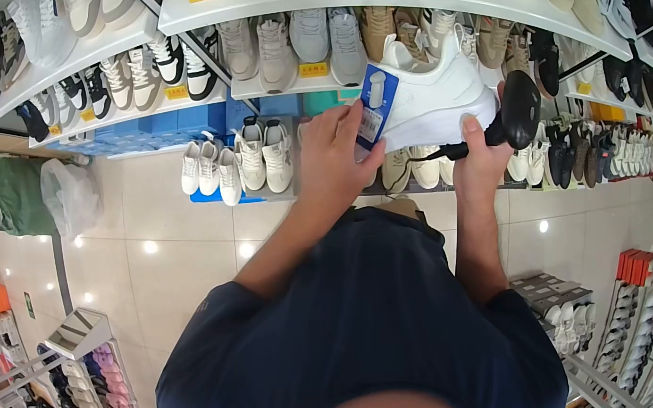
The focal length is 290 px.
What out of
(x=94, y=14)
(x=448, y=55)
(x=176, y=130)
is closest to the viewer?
(x=448, y=55)

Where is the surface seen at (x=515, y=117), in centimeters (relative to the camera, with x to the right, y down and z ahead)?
(21.2, -9.2, 26.1)

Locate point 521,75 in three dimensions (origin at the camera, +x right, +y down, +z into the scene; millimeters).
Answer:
(238, -148, 263)

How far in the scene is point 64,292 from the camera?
1.604 metres

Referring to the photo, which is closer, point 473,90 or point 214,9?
point 473,90

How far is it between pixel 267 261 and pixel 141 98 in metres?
0.698

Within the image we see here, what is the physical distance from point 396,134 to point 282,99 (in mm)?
851

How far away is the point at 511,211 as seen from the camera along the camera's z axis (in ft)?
5.204

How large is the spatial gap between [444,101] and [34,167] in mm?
2273

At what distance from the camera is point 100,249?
5.132 feet

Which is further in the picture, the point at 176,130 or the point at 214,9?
the point at 176,130

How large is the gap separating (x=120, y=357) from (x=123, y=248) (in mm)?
953

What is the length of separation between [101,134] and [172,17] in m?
0.996

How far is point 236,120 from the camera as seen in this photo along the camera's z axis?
133.0 centimetres

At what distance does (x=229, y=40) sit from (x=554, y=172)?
1385mm

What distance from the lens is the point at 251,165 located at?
0.999m

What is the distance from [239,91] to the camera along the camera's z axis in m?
0.762

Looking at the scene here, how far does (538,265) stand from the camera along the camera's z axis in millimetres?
1564

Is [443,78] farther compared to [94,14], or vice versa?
[94,14]

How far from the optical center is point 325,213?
35.1 centimetres

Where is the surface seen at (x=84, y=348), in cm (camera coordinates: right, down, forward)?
(-175.2, 111.0, 137.9)

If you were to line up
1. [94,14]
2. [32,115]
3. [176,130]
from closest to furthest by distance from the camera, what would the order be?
[94,14] < [32,115] < [176,130]

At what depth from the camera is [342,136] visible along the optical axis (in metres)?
0.322
